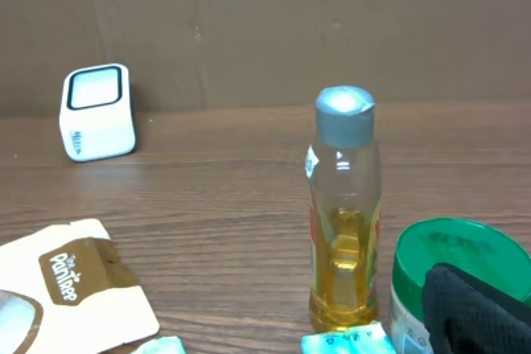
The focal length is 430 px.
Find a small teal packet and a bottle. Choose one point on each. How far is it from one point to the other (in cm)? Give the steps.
Small teal packet: at (332, 344), depth ≈ 24.5 cm
Bottle: at (344, 159), depth ≈ 23.1 cm
Difference in the image plane ≈ 10.8 cm
Depth difference = 24.5 − 23.1 = 1.4 cm
Distance = √(difference in the image plane² + depth difference²) = √(10.8² + 1.4²) = 10.9 cm
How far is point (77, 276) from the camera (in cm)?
33.1
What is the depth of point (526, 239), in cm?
33.5
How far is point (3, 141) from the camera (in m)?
0.64
